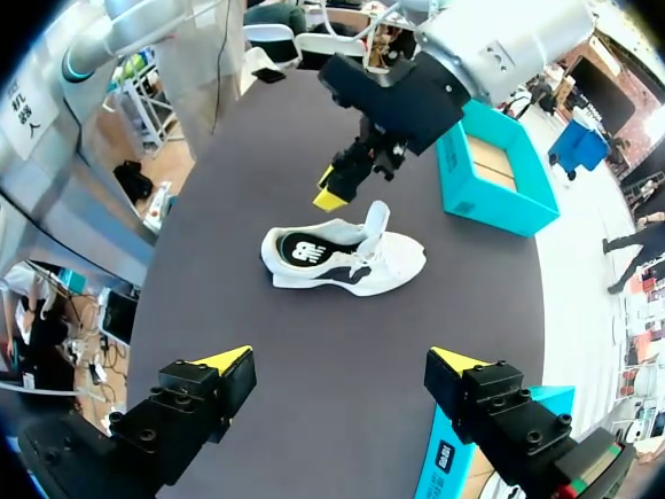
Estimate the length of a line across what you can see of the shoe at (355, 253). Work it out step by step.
Real span ≈ 25.4 cm
Endpoints: (273, 275), (412, 238)
Span in pixels = √((412 - 273)² + (275 - 238)²) = 144 px
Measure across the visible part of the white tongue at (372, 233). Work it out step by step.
Real span ≈ 8.1 cm
Endpoints: (365, 255), (383, 202)
Span in pixels = √((383 - 365)² + (255 - 202)²) = 56 px
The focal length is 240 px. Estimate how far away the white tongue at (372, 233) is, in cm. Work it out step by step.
Distance from the camera = focal length × real span / span in pixels = 240 × 8.1 / 56 = 34.7 cm
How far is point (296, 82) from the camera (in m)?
0.675
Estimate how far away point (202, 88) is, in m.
0.609
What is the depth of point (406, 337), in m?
0.424
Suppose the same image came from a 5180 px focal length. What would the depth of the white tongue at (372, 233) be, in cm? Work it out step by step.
Distance from the camera = focal length × real span / span in pixels = 5180 × 8.1 / 56 = 749.2 cm
